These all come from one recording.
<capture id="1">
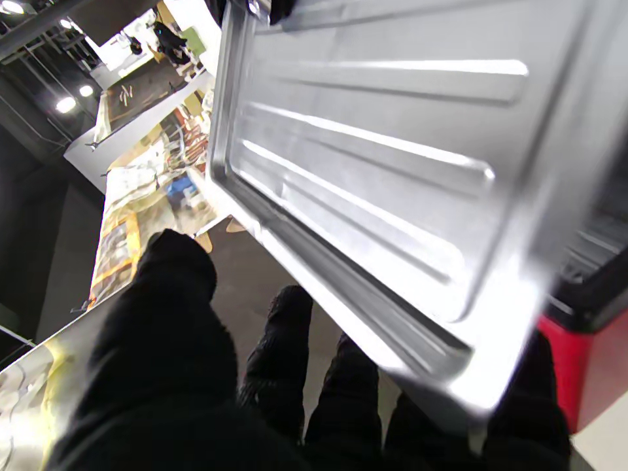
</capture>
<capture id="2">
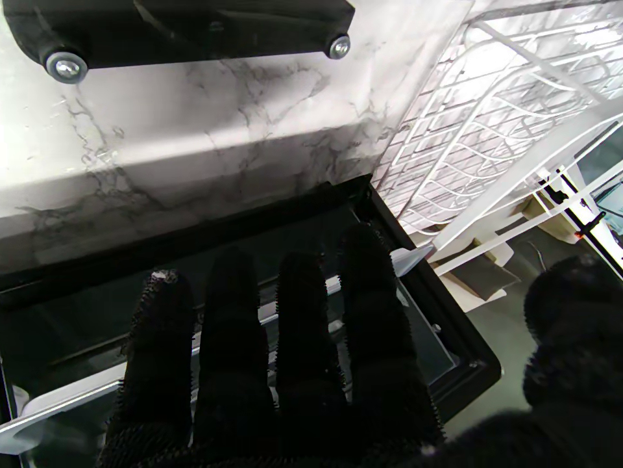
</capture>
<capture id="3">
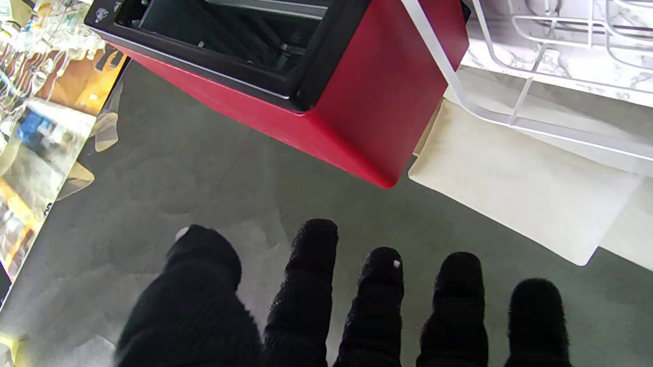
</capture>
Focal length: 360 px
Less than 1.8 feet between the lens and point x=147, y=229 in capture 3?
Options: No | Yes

No

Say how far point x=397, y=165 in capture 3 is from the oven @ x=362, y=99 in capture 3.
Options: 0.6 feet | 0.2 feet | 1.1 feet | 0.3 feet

0.3 feet

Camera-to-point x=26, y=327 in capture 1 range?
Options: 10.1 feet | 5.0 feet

10.1 feet

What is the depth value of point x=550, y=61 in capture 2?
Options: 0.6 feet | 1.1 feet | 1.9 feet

1.1 feet

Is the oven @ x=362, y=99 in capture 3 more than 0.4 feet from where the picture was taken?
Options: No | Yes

Yes

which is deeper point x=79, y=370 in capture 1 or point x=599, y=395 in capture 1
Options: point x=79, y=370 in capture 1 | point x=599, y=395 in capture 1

point x=79, y=370 in capture 1

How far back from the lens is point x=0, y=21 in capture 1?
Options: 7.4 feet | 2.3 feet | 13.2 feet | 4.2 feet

13.2 feet

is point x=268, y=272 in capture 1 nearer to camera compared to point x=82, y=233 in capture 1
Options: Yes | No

Yes

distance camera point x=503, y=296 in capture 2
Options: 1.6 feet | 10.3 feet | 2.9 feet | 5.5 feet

2.9 feet

